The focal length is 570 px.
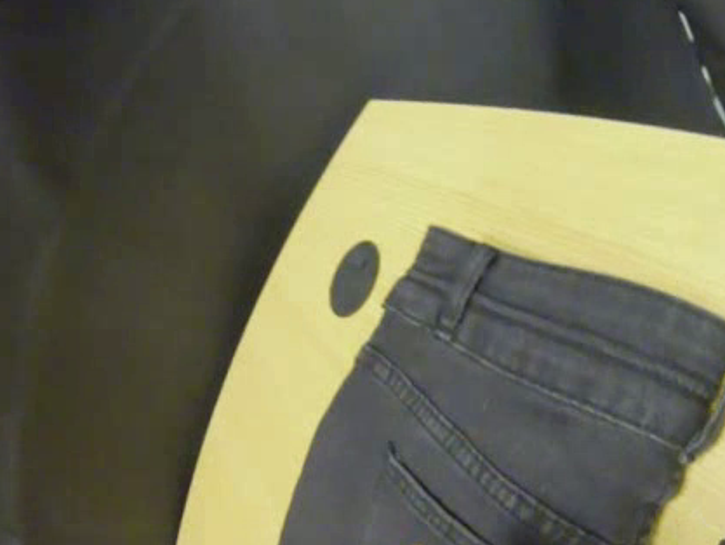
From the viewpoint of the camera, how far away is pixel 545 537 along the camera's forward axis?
0.177 meters

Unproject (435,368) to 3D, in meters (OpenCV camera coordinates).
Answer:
(0.033, 0.050, 0.257)

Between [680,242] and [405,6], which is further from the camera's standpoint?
[405,6]

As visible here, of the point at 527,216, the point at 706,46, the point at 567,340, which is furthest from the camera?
the point at 706,46

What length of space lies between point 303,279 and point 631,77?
0.523 m

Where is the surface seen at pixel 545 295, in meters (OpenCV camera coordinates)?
(0.075, 0.010, 0.223)

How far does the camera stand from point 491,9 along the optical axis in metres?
0.503

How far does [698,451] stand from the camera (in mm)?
148

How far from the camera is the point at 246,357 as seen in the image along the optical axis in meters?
0.493

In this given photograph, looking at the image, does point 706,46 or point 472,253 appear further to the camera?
point 706,46

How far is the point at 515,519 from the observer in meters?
0.190

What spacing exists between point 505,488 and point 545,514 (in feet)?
0.072

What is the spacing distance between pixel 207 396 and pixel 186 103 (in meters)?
0.308

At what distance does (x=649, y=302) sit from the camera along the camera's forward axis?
0.601 feet

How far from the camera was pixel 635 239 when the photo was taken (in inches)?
8.11

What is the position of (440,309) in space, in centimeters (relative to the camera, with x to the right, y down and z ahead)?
(3.7, 2.0, 26.2)

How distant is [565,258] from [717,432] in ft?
0.366

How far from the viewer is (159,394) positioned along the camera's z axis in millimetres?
517

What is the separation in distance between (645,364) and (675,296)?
31 mm

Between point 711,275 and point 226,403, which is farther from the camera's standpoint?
point 226,403

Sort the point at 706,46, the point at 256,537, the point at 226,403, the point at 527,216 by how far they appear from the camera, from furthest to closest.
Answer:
the point at 706,46 > the point at 226,403 > the point at 256,537 > the point at 527,216

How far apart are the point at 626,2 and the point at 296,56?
417 mm

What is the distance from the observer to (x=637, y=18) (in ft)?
1.950
